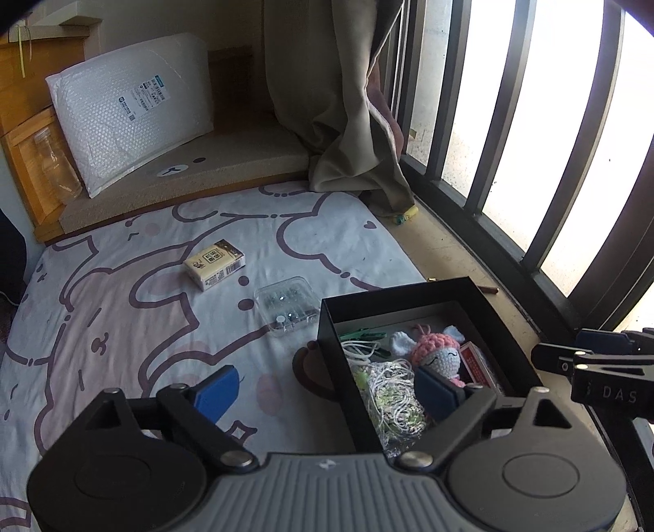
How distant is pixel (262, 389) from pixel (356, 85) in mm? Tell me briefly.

distance from pixel (356, 85) to pixel (262, 389) is roughly 495 mm

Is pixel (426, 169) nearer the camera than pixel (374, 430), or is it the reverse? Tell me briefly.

From the camera's viewpoint, the closer of pixel (426, 169) and pixel (374, 430) is pixel (374, 430).

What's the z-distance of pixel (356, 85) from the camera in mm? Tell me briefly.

Along the camera's viewing axis, pixel (356, 85) is 433 mm out.

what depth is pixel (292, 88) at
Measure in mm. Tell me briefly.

From the lens, pixel (292, 88) is about 603 mm away.

